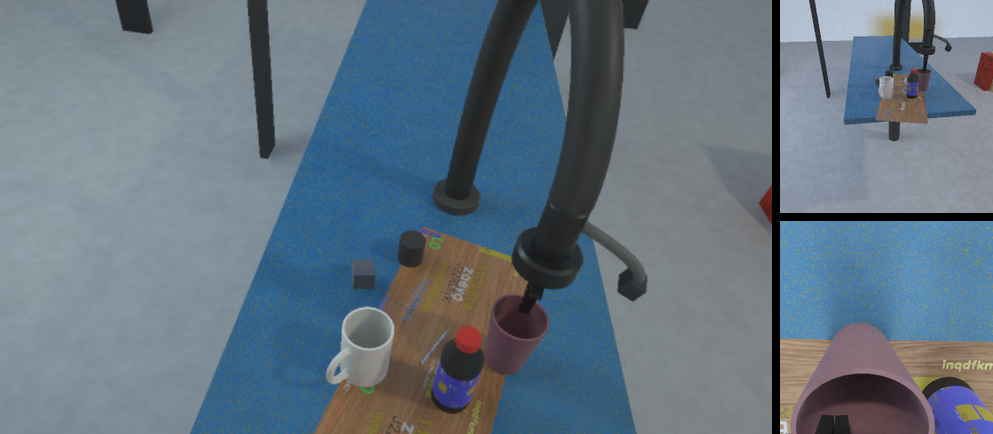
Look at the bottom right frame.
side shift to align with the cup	1.8cm right
